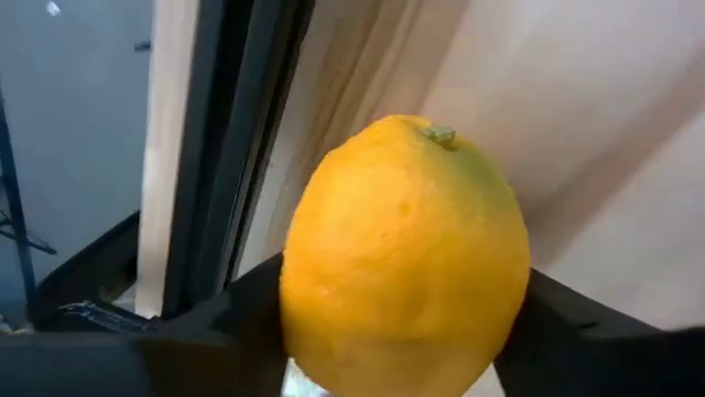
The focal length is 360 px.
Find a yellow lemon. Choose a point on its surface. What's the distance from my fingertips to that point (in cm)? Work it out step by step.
Where the fingertips would meet: at (388, 264), depth ≈ 11.0 cm
Yellow lemon: at (407, 254), depth ≈ 6.5 cm
Forward = object depth - fingertip depth = 6.5 - 11.0 = -4.5 cm
Right of the fingertips ≈ -0.1 cm
Down from the fingertips ≈ -0.9 cm
Total distance = √(forward² + right² + down²) = √((-4.5)² + (-0.1)² + (-0.9)²) = 4.6 cm
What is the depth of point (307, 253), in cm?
7.2
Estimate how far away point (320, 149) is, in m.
0.113
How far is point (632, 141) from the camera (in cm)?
8.8
